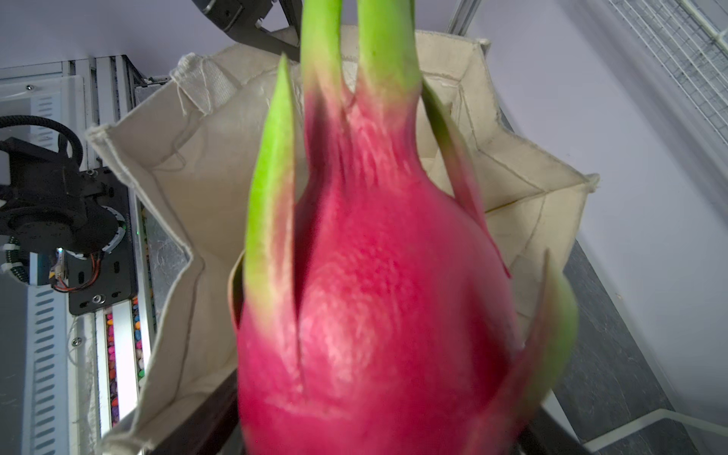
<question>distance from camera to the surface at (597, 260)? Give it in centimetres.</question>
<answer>48.5 centimetres</answer>
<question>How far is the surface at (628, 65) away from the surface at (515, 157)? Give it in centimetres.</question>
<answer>39.7 centimetres</answer>
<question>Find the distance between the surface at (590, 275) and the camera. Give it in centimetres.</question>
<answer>46.7 centimetres</answer>
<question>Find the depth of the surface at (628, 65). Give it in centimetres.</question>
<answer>38.6 centimetres</answer>
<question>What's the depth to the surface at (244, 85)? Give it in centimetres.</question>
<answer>21.4 centimetres</answer>
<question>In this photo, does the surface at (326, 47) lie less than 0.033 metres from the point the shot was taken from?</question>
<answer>No</answer>
